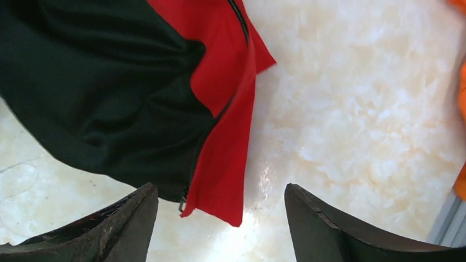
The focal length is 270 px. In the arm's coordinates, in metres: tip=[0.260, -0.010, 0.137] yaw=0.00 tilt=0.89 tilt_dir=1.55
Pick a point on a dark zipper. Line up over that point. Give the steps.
Dark zipper: at (238, 12)
Where the gripper would land: (221, 179)
Gap right in the picture ≈ 0.009 m
Gap up in the picture ≈ 0.104 m
Picture right, in the arm's axes = (cos(yaw), sin(yaw)) = (cos(0.00), sin(0.00)) = (1.000, 0.000)
Picture up, in the arm's axes = (-sin(yaw), cos(yaw)) = (0.000, 1.000)
Move = gap right × picture right + gap up × picture up = 0.009 × (1.000, 0.000) + 0.104 × (0.000, 1.000) = (0.009, 0.104) m
Goal = tip + move = (0.260, -0.010) + (0.009, 0.104) = (0.269, 0.094) m
Distance to move = √(0.009² + 0.104²) = 0.104 m
Lined up to begin with (within 0.02 m)? 0.104 ≥ 0.02, so no
